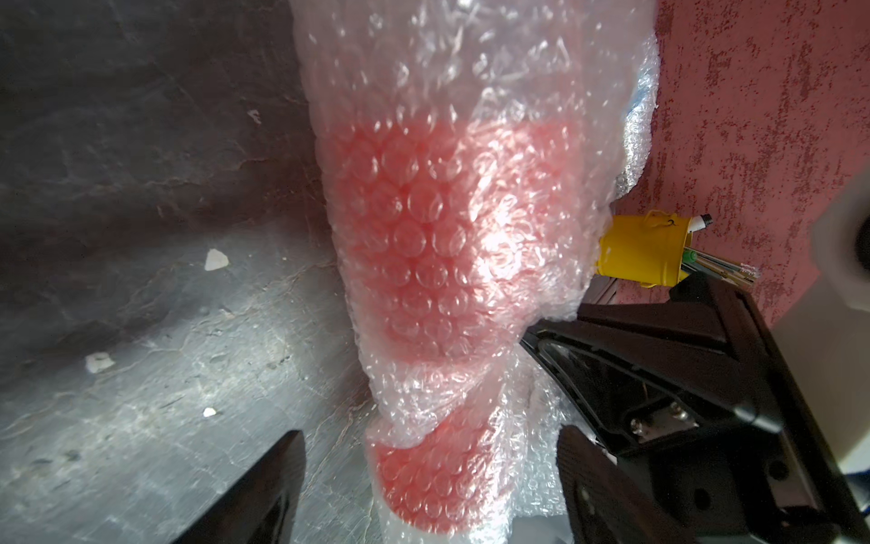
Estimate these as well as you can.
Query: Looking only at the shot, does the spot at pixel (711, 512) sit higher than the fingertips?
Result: no
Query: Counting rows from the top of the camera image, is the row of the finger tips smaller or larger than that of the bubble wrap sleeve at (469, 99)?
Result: larger
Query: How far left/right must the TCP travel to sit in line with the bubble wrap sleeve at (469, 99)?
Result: 0.9 cm right
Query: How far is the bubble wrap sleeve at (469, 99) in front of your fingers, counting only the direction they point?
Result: 2.4 cm
